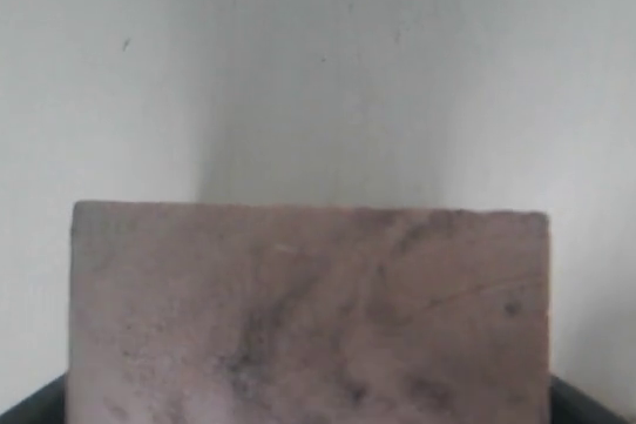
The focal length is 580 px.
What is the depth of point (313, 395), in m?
0.09
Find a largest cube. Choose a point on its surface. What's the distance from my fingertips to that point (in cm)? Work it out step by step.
Where the fingertips would meet: at (315, 412), depth ≈ 12.0 cm
Largest cube: at (311, 367), depth ≈ 9.0 cm
Forward = object depth − fingertip depth = 9.0 − 12.0 = -3.0 cm
Right of the fingertips ≈ -0.1 cm
Down from the fingertips ≈ -1.5 cm
Straight-line distance = √(forward² + right² + down²) = √((-3.0)² + (-0.1)² + (-1.5)²) = 3.4 cm
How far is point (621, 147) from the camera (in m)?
0.18
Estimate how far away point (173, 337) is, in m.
0.09
